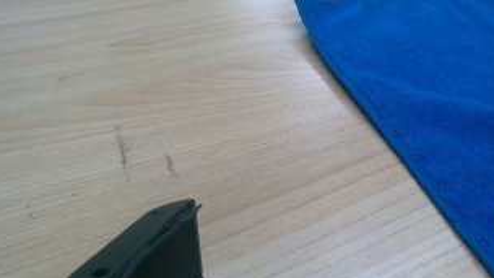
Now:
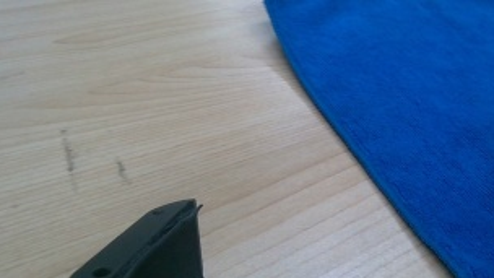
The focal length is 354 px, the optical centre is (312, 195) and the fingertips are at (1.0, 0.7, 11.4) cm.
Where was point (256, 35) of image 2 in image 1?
[295, 39]
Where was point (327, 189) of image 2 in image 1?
[367, 187]
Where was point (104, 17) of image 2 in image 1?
[154, 22]
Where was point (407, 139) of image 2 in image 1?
[445, 134]
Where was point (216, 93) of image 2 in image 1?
[258, 94]
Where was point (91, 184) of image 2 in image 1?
[143, 177]
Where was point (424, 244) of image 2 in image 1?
[464, 242]
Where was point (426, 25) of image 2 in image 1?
[464, 29]
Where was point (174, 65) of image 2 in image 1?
[218, 67]
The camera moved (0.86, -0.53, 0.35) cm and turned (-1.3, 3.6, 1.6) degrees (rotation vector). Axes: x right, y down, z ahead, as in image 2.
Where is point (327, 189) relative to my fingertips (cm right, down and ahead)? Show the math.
Match in image 1: (367, 187)
Lens distortion: small
Without the rotation = (367, 187) rotated by (1.3, -3.6, -1.6) degrees = (344, 178)
Shift in x = 344 - 327 = 17 px
Pixels from centre = 344 - 312 = 32 px
Depth = (focal length * move right - pixels from centre * move ahead) / shift = (354 * 0.86 - 32 * 0.35) / 17 = (304.44 - 11.2) / 17 = 293.24 / 17 = 17.2 cm
Right of the camera = (x - centre x) * depth / focal length = (327 - 312) * 17.2 / 354 = 0.7 cm
Down from the camera = (y - centre y) * depth / focal length = (189 - 195) * 17.2 / 354 = -0.3 cm
Offset = (right, down, depth) - fingertips = (0.7, -0.3, 17.2) - (1.0, 0.7, 11.4) = (-0.3, -1.0, 5.8) cm
Between the fingers? no
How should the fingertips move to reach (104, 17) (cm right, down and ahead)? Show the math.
Match in image 1: (154, 22)
Lens distortion: small
Without the rotation = (154, 22) rotated by (1.3, -3.6, -1.6) degrees = (119, 11)
Shift in x = 119 - 104 = 15 px
Pixels from centre = 119 - 312 = -193 px
Depth = (focal length * move right - pixels from centre * move ahead) / shift = (354 * 0.86 - (-193) * 0.35) / 15 = (304.44 - (-67.55)) / 15 = 371.99 / 15 = 24.8 cm
Right of the camera ≈ -14.7 cm
Down from the camera ≈ -12.6 cm
Offset = (right, down, depth) - fingertips = (-14.7, -12.6, 24.8) - (1.0, 0.7, 11.4) = (-15.7, -13.3, 13.4) cm
Between the fingers? no
